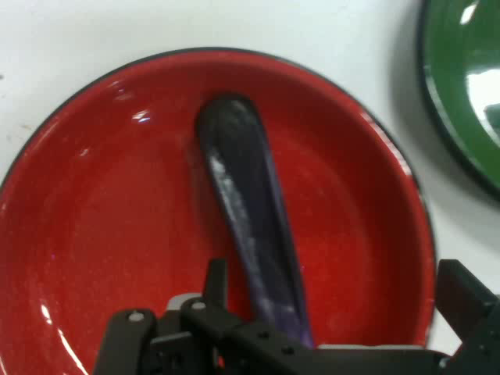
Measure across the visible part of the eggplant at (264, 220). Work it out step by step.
True size ≈ 3.1 cm
Endpoints: (231, 232), (286, 213)
Apparent size = √((286 − 231)² + (232 − 213)²) = 58 px
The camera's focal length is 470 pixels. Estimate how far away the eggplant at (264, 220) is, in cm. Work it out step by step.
Distance from the camera = focal length × true size ÷ apparent size = 470 × 3.1 ÷ 58 = 25.1 cm
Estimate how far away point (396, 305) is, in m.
0.25
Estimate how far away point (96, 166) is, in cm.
29.0
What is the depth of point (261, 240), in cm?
24.6
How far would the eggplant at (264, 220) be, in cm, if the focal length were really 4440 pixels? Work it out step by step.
Distance from the camera = focal length × true size ÷ apparent size = 4440 × 3.1 ÷ 58 = 237.3 cm
